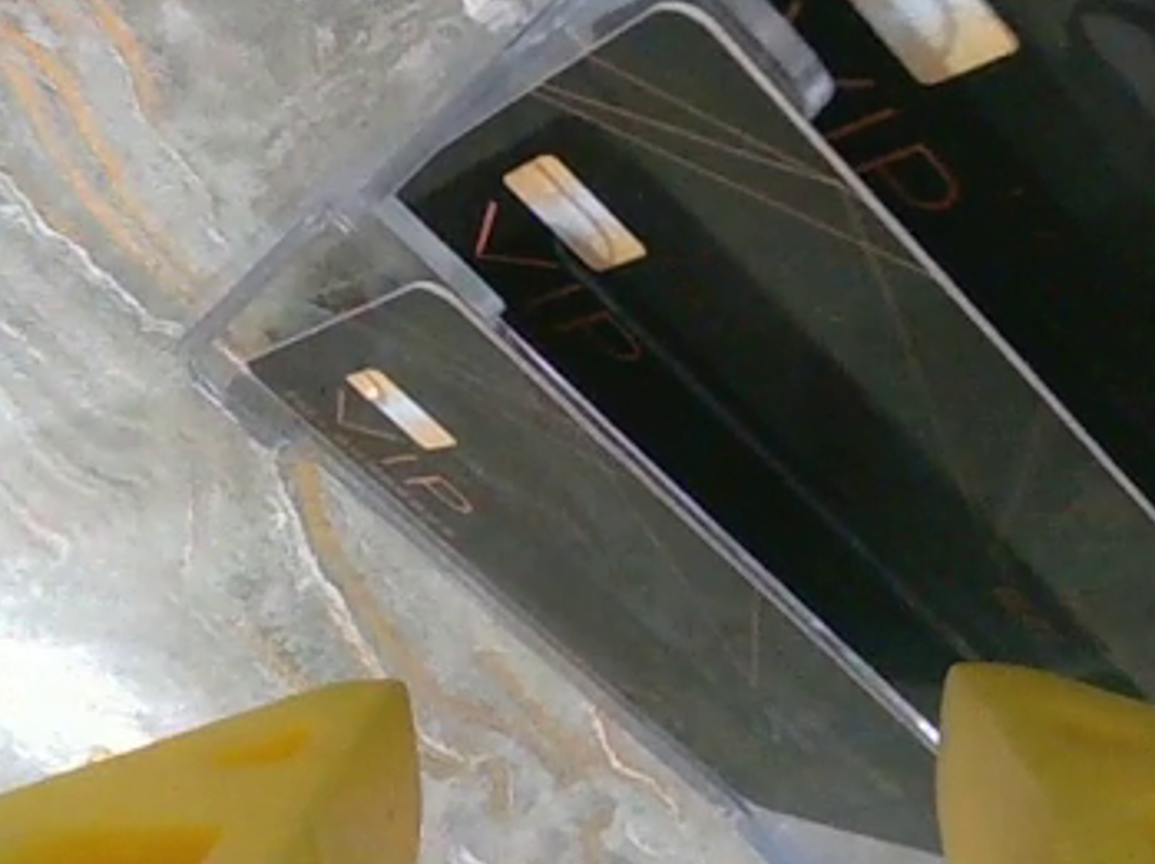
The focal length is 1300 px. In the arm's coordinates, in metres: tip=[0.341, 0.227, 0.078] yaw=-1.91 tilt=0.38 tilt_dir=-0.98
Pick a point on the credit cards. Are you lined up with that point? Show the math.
Credit cards: at (696, 342)
Spot straight below the gripper: (605, 574)
Gap right in the picture ≈ 0.005 m
Gap up in the picture ≈ 0.026 m
Picture right, in the arm's axes = (cos(yaw), sin(yaw)) = (cos(-1.91), sin(-1.91)) = (-0.333, -0.943)
Picture up, in the arm's axes = (-sin(yaw), cos(yaw)) = (0.943, -0.333)
Move = gap right × picture right + gap up × picture up = 0.005 × (-0.333, -0.943) + 0.026 × (0.943, -0.333) = (0.023, -0.013) m
Goal = tip + move = (0.341, 0.227) + (0.023, -0.013) = (0.364, 0.214) m
Length of the move = √(0.023² + (-0.013)²) = 0.026 m
Lined up (within 0.02 m)? 0.026 ≥ 0.02, so no
